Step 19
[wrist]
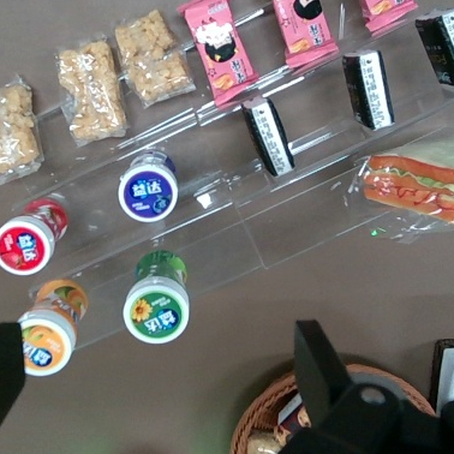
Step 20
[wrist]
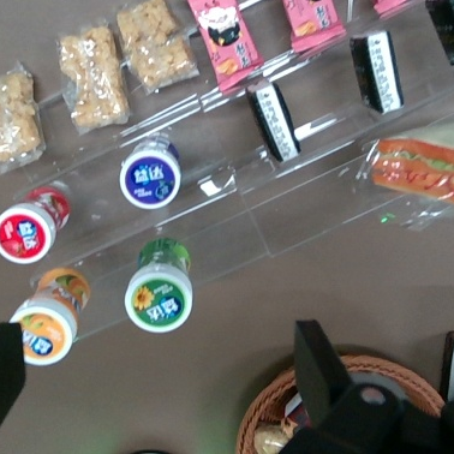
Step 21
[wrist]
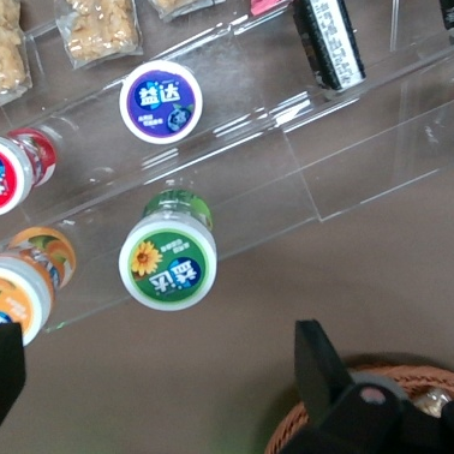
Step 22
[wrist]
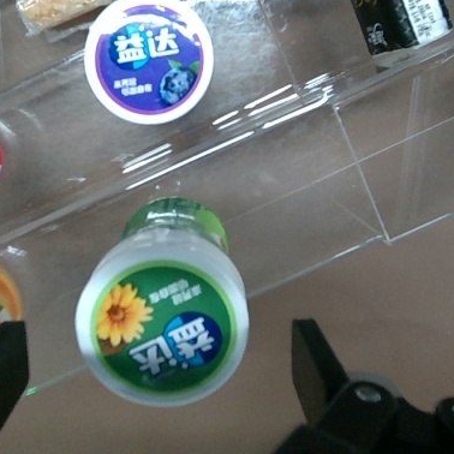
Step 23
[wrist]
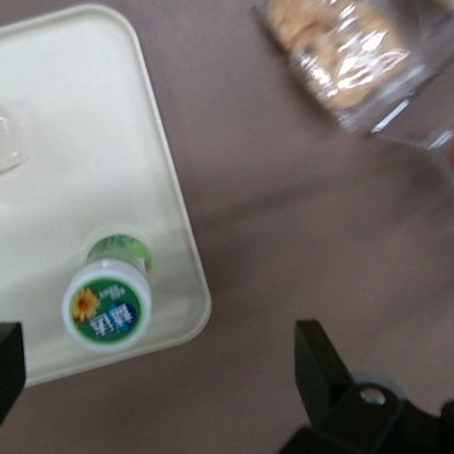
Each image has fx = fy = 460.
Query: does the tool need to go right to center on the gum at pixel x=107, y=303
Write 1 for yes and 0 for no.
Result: 0
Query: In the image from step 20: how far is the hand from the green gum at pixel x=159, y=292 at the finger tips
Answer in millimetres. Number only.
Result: 226
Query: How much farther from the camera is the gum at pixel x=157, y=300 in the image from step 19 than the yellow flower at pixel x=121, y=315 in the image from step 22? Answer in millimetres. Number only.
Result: 241
